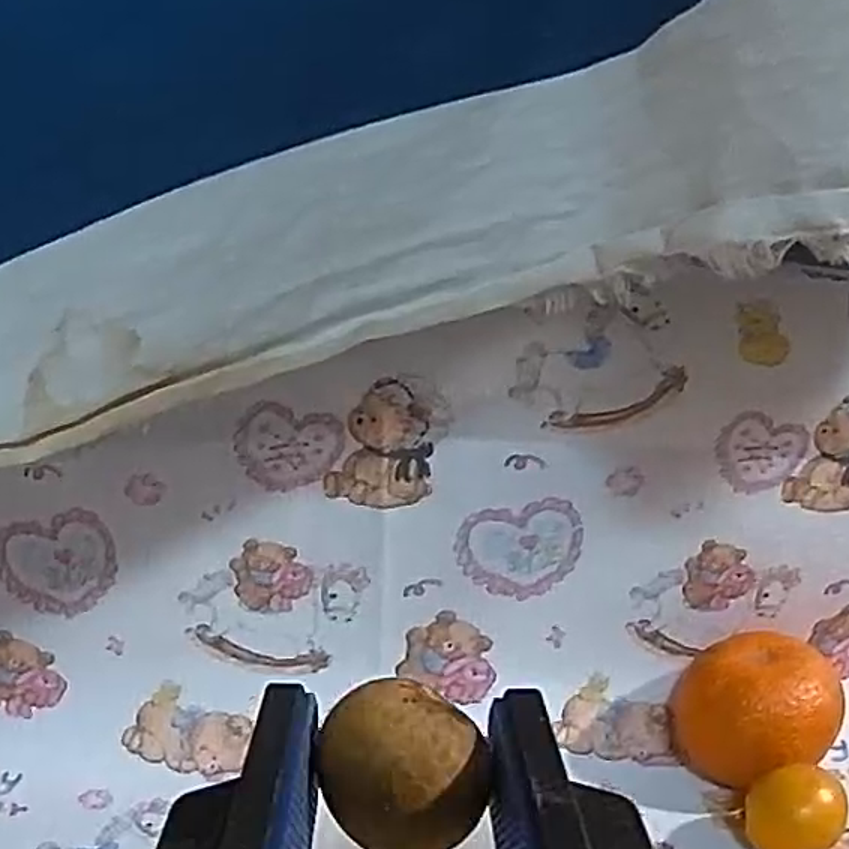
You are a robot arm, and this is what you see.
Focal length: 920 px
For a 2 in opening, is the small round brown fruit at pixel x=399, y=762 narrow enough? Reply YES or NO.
YES
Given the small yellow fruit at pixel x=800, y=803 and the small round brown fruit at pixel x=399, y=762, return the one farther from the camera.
the small yellow fruit
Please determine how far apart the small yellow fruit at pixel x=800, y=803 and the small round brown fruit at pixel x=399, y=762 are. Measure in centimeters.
roughly 15.8 cm
